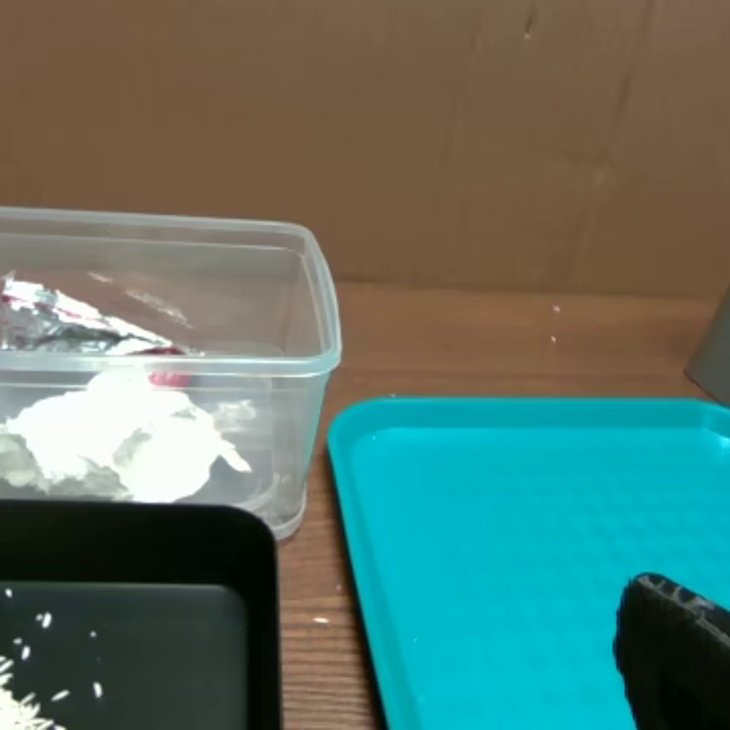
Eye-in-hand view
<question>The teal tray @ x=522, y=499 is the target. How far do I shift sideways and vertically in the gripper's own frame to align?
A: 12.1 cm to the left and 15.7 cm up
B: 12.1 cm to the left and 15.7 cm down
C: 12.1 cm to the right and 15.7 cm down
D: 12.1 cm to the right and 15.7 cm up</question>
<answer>C</answer>
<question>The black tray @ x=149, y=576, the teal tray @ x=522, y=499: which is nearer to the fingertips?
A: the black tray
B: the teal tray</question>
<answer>A</answer>
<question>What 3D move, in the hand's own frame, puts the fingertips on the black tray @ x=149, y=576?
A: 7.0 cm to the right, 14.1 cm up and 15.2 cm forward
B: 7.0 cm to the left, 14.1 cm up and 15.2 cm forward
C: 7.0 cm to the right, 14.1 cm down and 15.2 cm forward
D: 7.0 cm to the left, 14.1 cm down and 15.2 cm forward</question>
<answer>D</answer>
